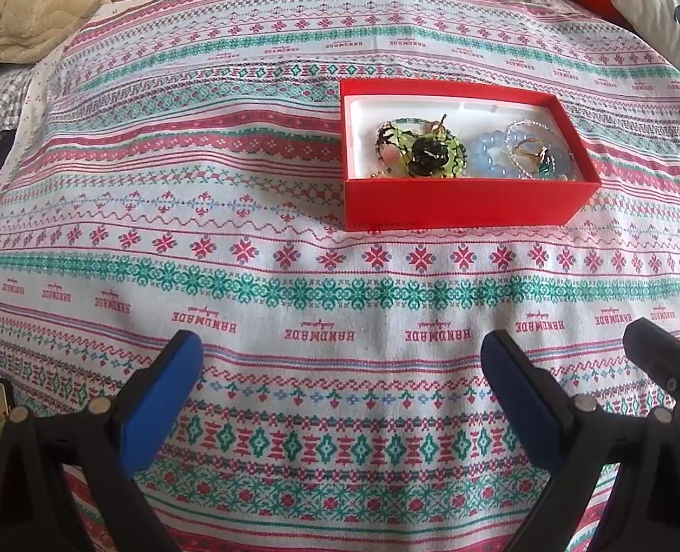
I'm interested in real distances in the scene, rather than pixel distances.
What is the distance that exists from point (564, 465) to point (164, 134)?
0.32 metres

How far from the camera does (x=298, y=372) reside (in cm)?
17.9

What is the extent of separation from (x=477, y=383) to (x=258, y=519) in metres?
0.14

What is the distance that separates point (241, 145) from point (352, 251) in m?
0.13

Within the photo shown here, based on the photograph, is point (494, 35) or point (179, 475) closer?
point (179, 475)

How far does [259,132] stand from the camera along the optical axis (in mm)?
243

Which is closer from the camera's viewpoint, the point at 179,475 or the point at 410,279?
the point at 179,475

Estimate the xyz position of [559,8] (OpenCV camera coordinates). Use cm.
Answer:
(43.7, -50.7, 38.1)

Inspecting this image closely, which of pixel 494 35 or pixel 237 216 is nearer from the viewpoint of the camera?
pixel 237 216

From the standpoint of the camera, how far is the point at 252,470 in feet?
0.49

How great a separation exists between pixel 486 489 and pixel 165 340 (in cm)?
20.1

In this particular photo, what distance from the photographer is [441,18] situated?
0.30 metres

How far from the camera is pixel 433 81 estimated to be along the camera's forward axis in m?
0.20

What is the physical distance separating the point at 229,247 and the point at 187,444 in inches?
4.87

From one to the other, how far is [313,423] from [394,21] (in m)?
0.40

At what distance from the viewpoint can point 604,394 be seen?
15.4cm

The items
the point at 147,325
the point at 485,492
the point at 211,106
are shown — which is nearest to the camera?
the point at 485,492

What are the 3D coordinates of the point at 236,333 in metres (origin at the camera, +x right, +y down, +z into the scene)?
(-0.061, 0.035, 0.191)

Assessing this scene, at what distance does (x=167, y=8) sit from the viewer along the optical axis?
317 millimetres

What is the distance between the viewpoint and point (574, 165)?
0.19m

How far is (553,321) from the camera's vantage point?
18.6cm

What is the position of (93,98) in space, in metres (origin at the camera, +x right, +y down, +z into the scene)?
(-0.308, -0.209, 0.283)

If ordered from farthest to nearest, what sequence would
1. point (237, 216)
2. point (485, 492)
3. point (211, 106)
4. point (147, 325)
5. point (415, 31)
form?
1. point (415, 31)
2. point (211, 106)
3. point (237, 216)
4. point (147, 325)
5. point (485, 492)
